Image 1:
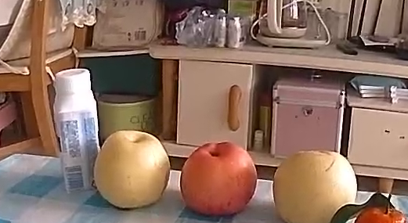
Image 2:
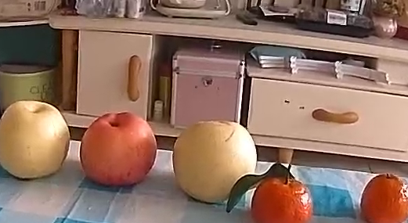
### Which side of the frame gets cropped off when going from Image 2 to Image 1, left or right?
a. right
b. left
a.

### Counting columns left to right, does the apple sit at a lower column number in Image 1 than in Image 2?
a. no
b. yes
a.

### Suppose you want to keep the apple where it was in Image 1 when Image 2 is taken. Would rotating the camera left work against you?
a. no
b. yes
a.

